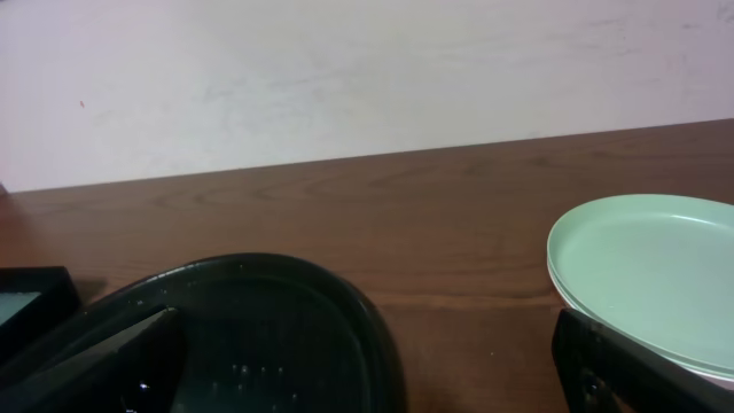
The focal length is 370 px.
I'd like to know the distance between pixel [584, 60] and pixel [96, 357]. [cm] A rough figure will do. 60
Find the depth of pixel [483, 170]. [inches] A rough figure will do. 20
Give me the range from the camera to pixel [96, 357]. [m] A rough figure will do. 0.07
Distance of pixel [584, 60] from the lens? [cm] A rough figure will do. 50
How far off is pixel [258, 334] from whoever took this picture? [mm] 328
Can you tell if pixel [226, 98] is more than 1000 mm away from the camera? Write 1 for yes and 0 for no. 0
